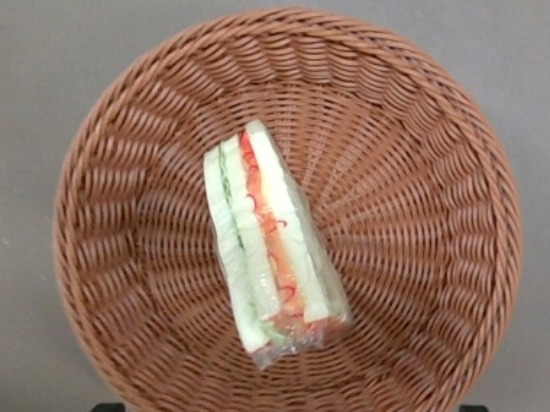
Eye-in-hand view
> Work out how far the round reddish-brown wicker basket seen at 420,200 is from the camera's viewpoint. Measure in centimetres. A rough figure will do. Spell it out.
thirty-eight centimetres
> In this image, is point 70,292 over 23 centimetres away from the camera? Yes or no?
yes
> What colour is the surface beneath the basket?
Grey
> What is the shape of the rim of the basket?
The rim of the basket is round.
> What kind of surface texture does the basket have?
The basket has a woven wicker texture.
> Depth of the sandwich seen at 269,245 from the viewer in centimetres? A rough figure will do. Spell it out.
thirty centimetres
